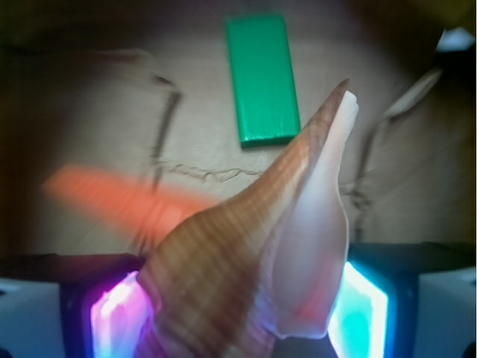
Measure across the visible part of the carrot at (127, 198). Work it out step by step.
Real size ≈ 2.7 cm
Endpoints: (120, 228), (133, 178)
Size in pixels = √((133 - 120)² + (228 - 178)²) = 52 px
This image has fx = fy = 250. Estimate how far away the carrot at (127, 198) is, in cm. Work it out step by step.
Depth = focal length · real size / size in pixels = 250 · 2.7 / 52 = 13.0 cm
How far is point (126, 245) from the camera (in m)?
0.13
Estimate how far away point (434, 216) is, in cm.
12.6
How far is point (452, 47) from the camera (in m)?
0.11
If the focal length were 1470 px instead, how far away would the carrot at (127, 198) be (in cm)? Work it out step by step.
Depth = focal length · real size / size in pixels = 1470 · 2.7 / 52 = 76.3 cm
